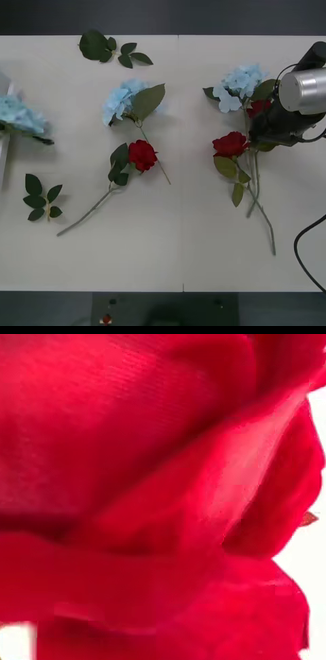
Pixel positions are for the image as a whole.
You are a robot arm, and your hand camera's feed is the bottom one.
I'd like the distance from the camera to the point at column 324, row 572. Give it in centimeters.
11.0

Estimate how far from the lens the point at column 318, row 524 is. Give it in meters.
0.105

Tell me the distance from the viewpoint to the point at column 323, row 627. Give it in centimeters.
11.6

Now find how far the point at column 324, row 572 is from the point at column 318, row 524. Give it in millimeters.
13

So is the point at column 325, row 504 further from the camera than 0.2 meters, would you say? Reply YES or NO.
NO

